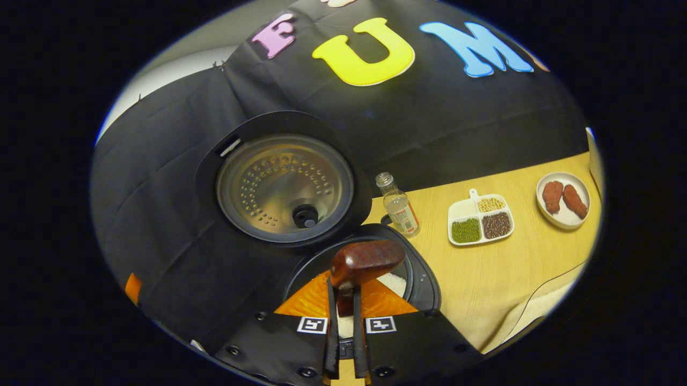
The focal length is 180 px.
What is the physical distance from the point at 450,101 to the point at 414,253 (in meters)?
0.54

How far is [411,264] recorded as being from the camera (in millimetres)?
166

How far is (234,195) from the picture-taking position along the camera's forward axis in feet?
0.64

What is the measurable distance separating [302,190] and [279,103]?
28.03 inches

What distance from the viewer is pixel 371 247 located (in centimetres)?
7.9

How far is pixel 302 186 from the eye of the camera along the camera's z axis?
228 mm

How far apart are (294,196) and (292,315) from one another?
185 mm

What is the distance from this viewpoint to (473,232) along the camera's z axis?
0.971 feet

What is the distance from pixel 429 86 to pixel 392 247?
57.6 cm

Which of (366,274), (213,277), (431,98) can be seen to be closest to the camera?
(366,274)

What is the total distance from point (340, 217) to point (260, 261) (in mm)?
828

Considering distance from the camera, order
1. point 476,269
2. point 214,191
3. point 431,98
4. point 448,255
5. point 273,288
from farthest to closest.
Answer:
point 273,288 → point 431,98 → point 448,255 → point 476,269 → point 214,191

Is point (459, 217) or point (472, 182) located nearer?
point (459, 217)

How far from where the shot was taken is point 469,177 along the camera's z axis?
0.50 metres

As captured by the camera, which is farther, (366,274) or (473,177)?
(473,177)

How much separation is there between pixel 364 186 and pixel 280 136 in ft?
0.44

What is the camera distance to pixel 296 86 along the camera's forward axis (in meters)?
0.58

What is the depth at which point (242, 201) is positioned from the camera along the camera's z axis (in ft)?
0.68

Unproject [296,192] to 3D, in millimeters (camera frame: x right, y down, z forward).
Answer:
(-66, -5, 230)

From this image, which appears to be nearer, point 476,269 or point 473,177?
point 476,269

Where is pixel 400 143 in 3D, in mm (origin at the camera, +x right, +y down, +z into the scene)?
(198, -210, 568)

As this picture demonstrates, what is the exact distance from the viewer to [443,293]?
8.92 inches

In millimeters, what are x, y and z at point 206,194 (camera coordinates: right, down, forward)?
(-175, -3, 169)
